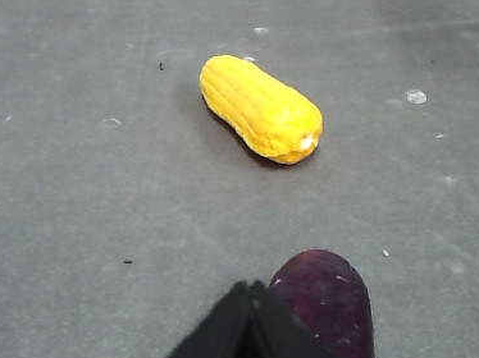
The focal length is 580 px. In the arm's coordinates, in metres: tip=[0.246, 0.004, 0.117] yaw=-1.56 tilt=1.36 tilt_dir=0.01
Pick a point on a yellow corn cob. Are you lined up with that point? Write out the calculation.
Yellow corn cob: at (261, 106)
Where the gripper would land if lowered vertically: below the image
Offset right in the image ≈ 0.008 m
Offset up in the image ≈ 0.243 m
Image right, in the arm's axes = (cos(yaw), sin(yaw)) = (cos(-1.56), sin(-1.56)) = (0.011, -1.000)
Image up, in the arm's axes = (-sin(yaw), cos(yaw)) = (1.000, 0.011)
Move = offset right · image right + offset up · image up = 0.008 · (0.011, -1.000) + 0.243 · (1.000, 0.011) = (0.243, -0.005) m
Goal = tip + move = (0.246, 0.004) + (0.243, -0.005) = (0.489, -0.001) m
Length of the move = √(0.243² + (-0.005)²) = 0.243 m
Lined up (within 0.02 m)? 0.243 ≥ 0.02, so no
